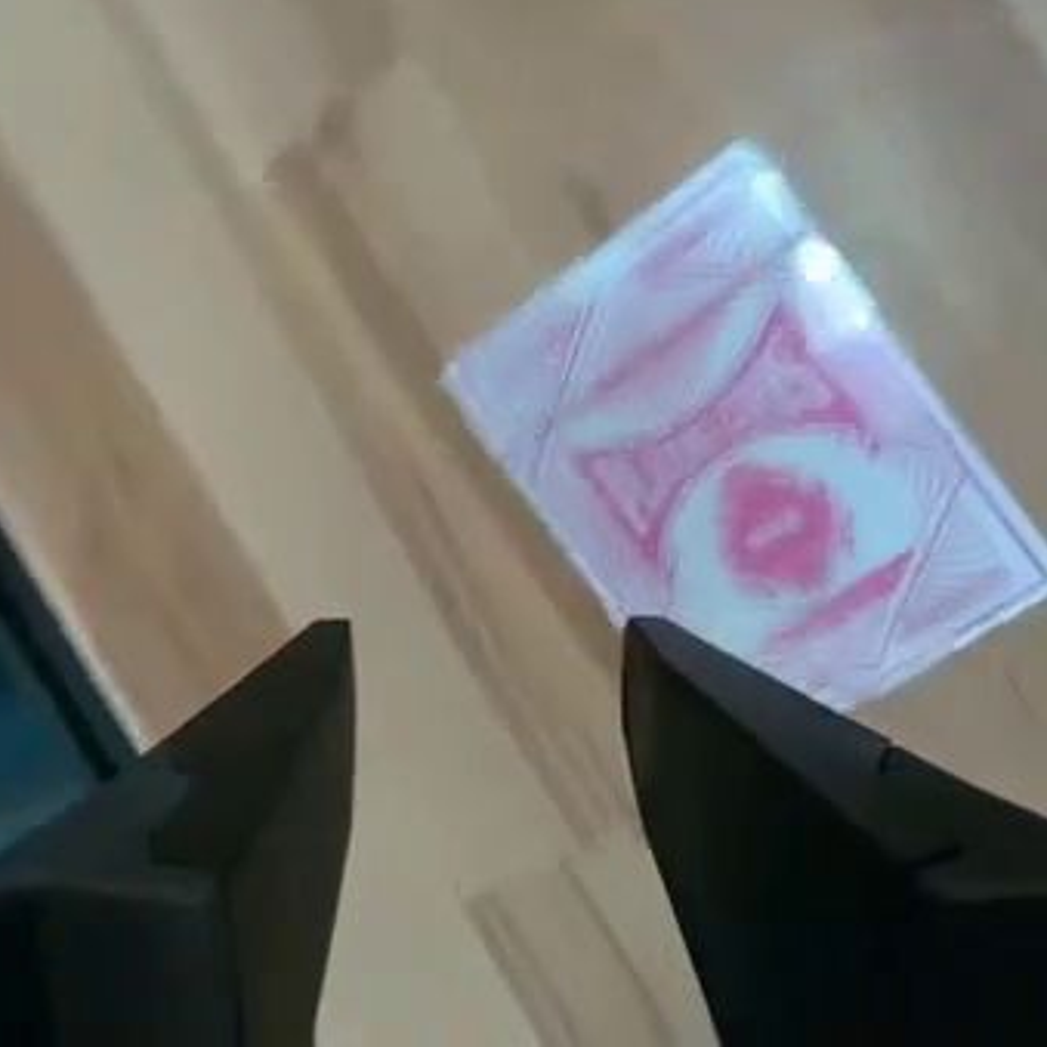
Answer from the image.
### distance from camera to the pink playing-card box in inches?
6.7

### Let's figure out how wide the pink playing-card box is. Use inches.
2.6

